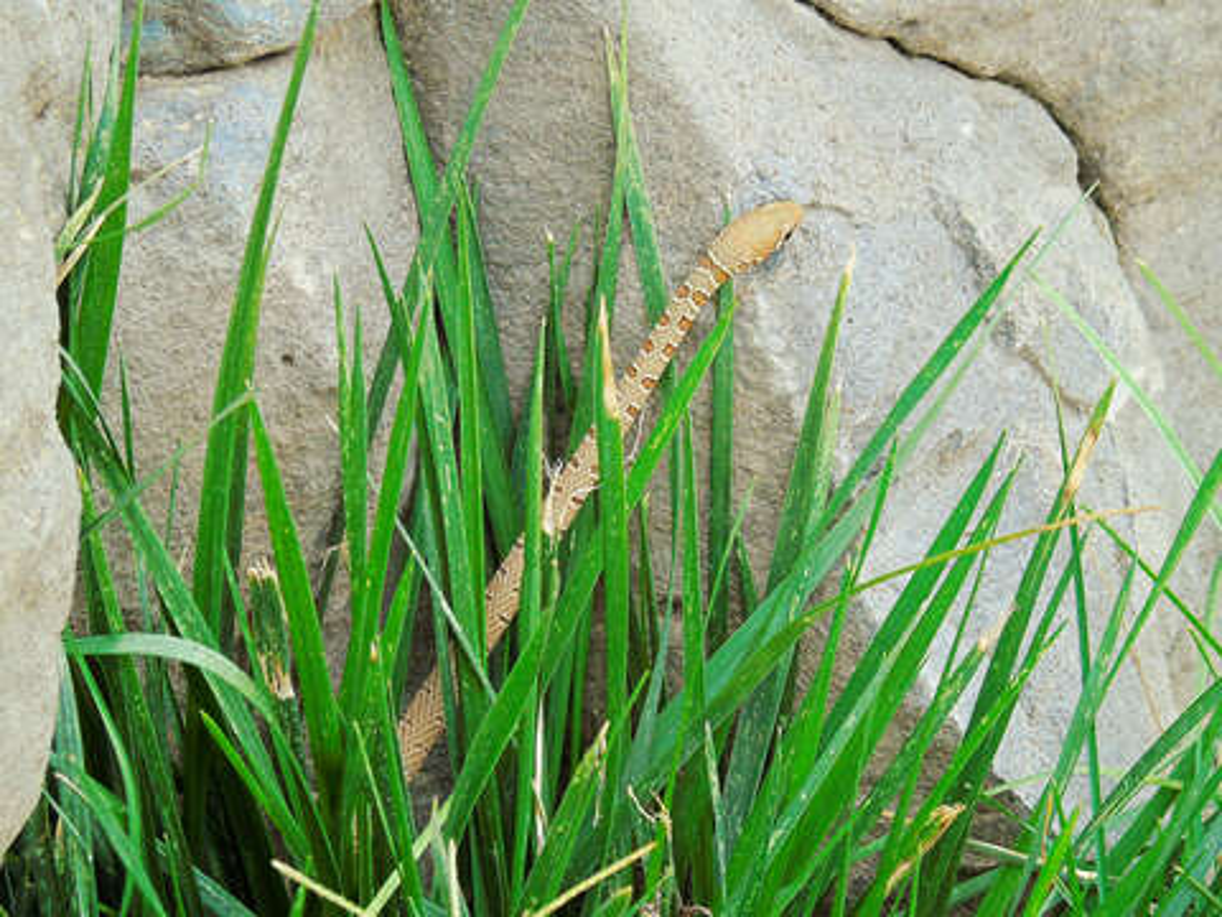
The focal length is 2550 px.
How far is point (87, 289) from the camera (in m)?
0.730
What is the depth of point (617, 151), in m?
0.837
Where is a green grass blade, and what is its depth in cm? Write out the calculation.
Location: (782, 564)
Endpoints: (737, 834), (849, 268)
Span in the image = √((849 − 737)² + (834 − 268)²) = 577 px
Actual span ≈ 18.0 cm
Distance from the camera = focal length × actual span ÷ span in the image = 2550 × 18.0 ÷ 577 = 79.5 cm
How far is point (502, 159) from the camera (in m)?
0.875
